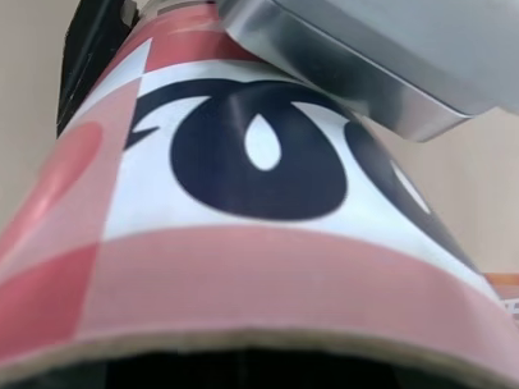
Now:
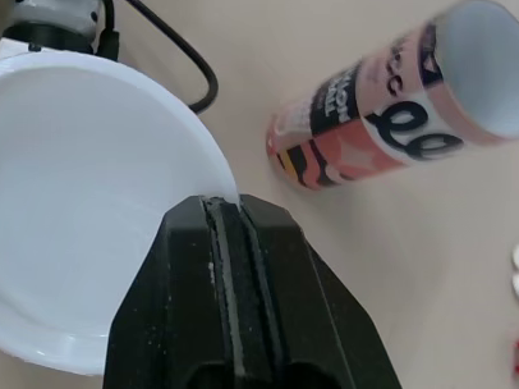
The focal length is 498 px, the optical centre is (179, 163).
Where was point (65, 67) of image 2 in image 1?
moved
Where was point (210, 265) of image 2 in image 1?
on the gripper
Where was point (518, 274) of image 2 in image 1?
out of view
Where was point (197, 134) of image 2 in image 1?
moved
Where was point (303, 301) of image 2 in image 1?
on the gripper
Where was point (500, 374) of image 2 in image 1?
out of view
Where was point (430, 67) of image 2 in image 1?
out of view
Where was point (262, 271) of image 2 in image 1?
on the gripper
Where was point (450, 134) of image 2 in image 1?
out of view
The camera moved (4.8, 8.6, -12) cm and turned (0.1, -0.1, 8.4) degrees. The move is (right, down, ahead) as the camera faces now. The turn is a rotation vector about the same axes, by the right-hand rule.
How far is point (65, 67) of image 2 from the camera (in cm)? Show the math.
Match in image 1: it moved, so can't triangulate
Depth ≈ 9.9 cm
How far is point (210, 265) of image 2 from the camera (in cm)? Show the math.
Match in image 1: it moves with the camera, so can't triangulate
Depth ≈ 6.7 cm
